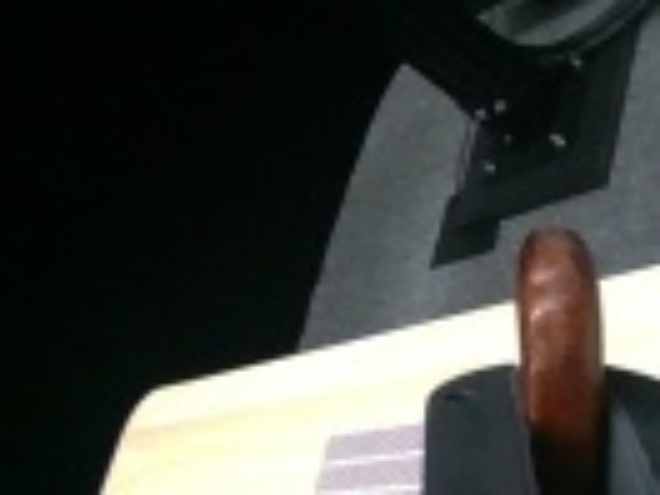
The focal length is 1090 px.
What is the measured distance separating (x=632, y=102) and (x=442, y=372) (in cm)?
113.7

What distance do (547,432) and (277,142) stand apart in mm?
1376

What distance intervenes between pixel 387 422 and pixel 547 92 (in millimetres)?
1207

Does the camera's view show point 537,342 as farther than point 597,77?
No

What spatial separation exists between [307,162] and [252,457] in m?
1.042

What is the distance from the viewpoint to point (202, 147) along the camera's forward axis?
54.04 inches

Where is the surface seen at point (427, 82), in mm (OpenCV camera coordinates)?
(148, -241, 1640)

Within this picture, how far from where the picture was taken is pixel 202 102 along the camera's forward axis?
4.535ft

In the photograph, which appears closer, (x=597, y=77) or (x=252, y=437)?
(x=252, y=437)

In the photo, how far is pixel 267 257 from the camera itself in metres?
1.417

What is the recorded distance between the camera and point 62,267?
121.9cm

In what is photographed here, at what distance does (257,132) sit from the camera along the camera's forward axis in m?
1.439

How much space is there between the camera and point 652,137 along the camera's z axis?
4.490ft

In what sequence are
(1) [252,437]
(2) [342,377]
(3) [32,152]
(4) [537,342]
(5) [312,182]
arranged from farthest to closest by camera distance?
(5) [312,182] > (3) [32,152] > (1) [252,437] > (2) [342,377] > (4) [537,342]

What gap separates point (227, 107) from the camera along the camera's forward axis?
141.0 centimetres

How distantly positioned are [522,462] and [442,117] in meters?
1.578

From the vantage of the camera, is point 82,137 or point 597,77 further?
point 597,77

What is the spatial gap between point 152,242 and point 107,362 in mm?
155

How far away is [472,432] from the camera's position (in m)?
0.090

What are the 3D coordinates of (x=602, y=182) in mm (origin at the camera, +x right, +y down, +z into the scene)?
(354, -84, 1401)

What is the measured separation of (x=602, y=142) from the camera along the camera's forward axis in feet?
4.641

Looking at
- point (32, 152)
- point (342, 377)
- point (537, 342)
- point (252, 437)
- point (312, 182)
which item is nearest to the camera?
point (537, 342)

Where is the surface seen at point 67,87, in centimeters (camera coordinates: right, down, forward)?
(-28.4, -17.2, 125.8)
